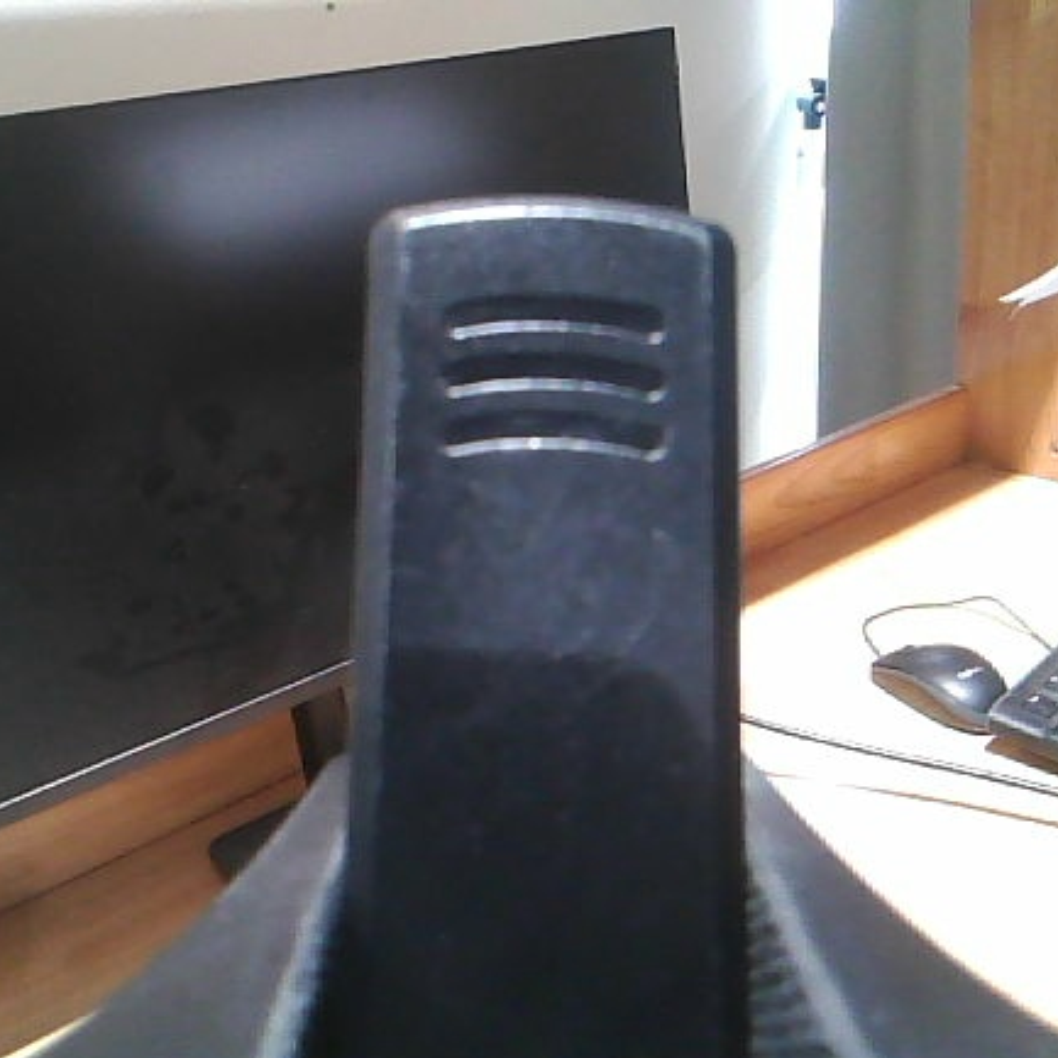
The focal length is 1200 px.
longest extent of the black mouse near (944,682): 3 inches
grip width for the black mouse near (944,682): 2 inches
